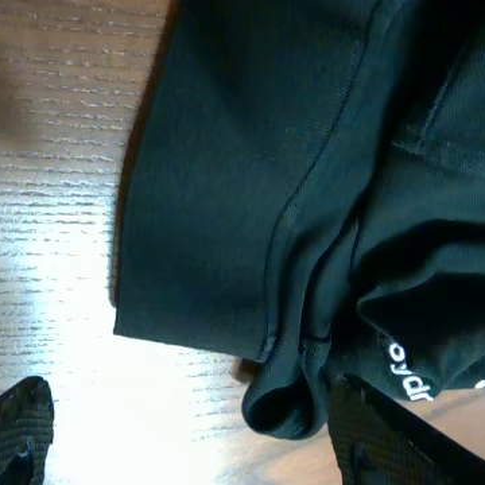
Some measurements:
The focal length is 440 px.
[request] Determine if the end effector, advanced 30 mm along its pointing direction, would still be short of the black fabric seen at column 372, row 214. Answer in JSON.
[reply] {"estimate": true}
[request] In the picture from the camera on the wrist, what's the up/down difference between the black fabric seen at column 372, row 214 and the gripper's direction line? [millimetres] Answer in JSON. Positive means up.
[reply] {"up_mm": 13}
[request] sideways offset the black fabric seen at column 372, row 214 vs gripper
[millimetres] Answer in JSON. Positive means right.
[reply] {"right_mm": 65}
